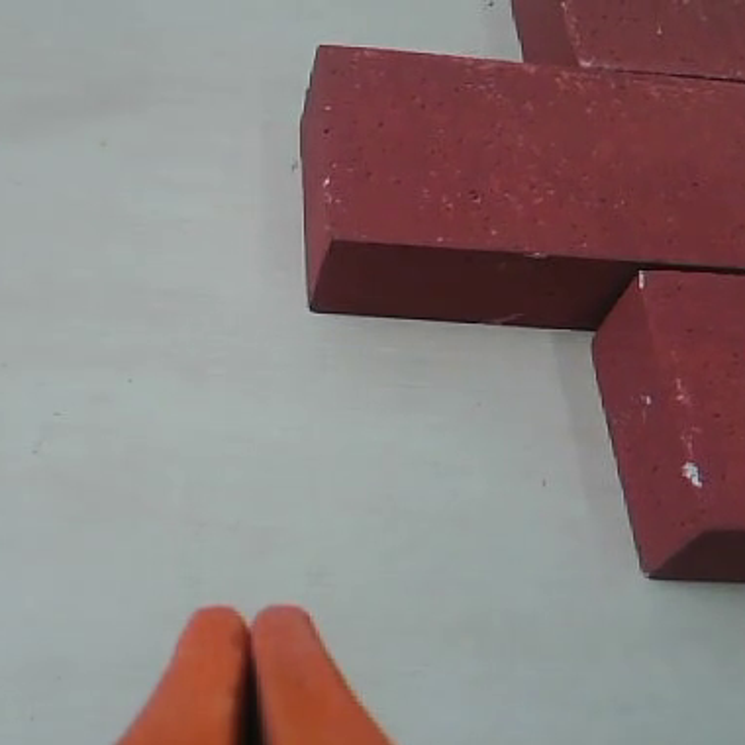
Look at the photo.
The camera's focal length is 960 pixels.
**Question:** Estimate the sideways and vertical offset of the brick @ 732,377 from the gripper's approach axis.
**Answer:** right by 0.190 meters, down by 0.043 meters

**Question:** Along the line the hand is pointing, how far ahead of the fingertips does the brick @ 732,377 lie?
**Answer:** 0.260 meters

